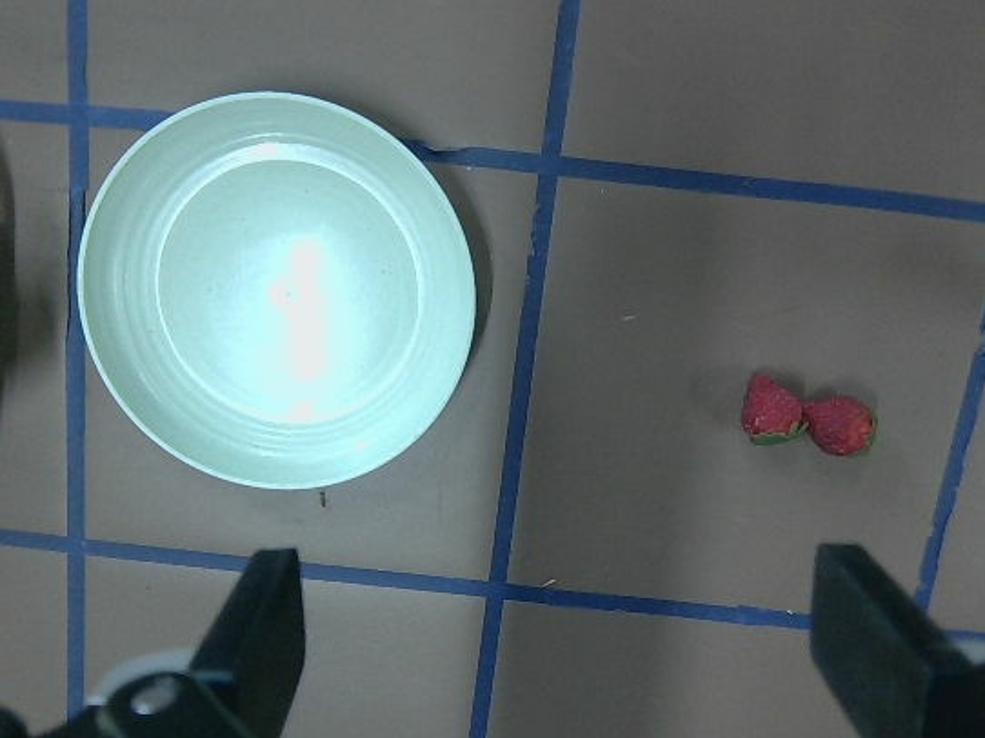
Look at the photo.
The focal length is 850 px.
The red strawberry near (773, 408) measures 2.8 centimeters across.
The pale mint plate near (275, 284) measures 19.7 centimeters across.
